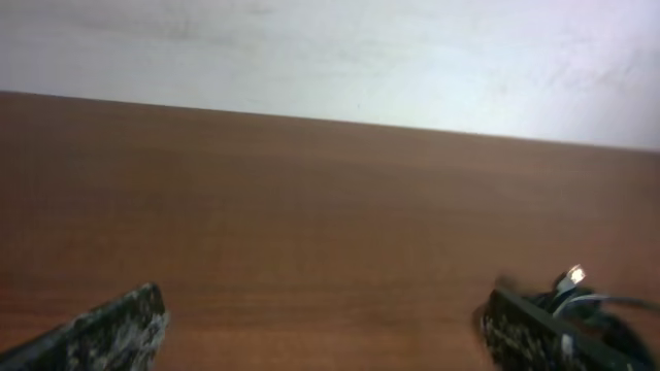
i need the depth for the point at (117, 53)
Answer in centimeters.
~52.9 centimeters
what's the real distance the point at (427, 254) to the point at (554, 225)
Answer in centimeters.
~21.3 centimeters
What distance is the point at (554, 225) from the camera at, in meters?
~0.448 meters
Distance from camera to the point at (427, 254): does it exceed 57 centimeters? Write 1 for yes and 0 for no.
0
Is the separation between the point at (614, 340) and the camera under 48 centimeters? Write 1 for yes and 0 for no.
1
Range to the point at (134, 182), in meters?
~0.402 meters
